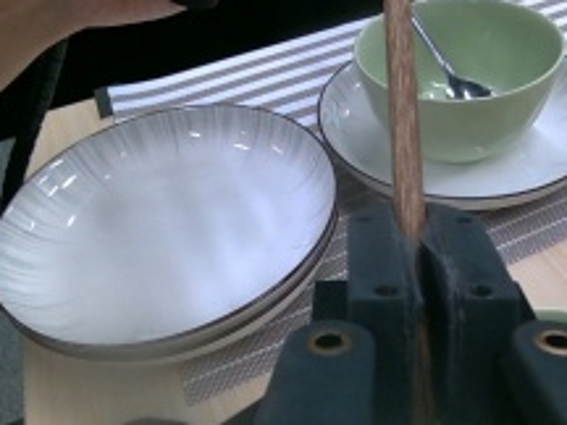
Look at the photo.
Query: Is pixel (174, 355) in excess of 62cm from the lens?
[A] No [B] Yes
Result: [A] No
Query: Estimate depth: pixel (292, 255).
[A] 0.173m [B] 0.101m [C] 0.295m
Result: [C] 0.295m
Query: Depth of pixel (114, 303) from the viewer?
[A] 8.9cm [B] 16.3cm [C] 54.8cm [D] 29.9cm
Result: [D] 29.9cm
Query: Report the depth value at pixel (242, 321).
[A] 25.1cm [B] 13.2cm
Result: [A] 25.1cm
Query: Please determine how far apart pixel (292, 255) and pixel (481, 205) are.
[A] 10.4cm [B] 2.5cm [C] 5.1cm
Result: [A] 10.4cm
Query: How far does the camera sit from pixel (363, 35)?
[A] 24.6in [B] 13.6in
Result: [B] 13.6in
